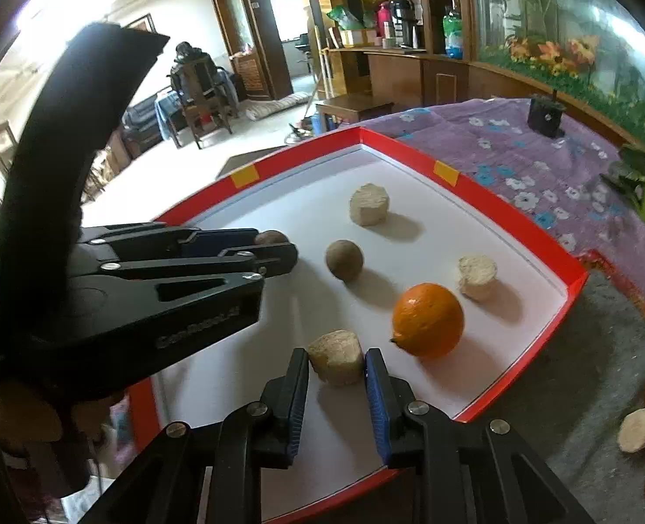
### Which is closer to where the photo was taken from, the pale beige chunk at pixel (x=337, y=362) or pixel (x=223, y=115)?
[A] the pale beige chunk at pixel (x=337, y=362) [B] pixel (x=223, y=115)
[A] the pale beige chunk at pixel (x=337, y=362)

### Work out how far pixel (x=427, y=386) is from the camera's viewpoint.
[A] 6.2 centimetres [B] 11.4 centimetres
[B] 11.4 centimetres

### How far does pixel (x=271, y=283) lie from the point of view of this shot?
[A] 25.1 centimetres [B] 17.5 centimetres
[B] 17.5 centimetres

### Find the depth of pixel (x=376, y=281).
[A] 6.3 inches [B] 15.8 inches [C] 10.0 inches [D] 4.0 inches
[A] 6.3 inches

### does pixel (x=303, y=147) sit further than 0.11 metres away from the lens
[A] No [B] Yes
[B] Yes

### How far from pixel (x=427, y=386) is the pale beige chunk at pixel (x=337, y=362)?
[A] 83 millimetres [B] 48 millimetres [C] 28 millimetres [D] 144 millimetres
[B] 48 millimetres

